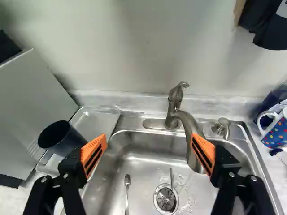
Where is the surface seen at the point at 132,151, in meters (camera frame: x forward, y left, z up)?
(0.590, 0.085, -0.217)

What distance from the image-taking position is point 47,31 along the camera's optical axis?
367 millimetres

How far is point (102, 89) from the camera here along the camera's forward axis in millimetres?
533

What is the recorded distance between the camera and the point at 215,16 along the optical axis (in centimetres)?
27.3

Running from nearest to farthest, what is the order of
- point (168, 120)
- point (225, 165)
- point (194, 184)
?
point (225, 165)
point (168, 120)
point (194, 184)

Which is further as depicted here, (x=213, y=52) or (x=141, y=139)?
(x=141, y=139)

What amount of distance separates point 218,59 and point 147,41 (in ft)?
0.793

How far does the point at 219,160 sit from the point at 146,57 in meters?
0.373

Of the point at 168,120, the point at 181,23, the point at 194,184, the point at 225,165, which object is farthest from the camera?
the point at 194,184

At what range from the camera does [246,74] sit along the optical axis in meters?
0.371

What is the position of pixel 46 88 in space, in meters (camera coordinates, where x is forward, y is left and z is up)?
(0.402, 0.383, 0.089)

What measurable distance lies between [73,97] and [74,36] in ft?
1.013

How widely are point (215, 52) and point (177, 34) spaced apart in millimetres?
132

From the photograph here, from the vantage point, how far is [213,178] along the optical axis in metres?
0.118

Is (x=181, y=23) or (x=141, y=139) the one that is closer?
(x=181, y=23)

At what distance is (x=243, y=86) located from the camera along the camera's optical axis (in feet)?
1.340

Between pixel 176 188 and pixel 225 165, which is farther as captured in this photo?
pixel 176 188

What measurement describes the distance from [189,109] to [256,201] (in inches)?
17.24

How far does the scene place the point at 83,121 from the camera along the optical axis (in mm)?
545

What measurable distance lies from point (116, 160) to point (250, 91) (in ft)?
2.202

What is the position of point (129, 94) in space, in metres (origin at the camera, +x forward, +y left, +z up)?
(0.508, 0.086, 0.081)

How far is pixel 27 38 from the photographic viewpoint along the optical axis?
15.44 inches

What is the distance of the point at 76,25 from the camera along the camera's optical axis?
1.115 feet
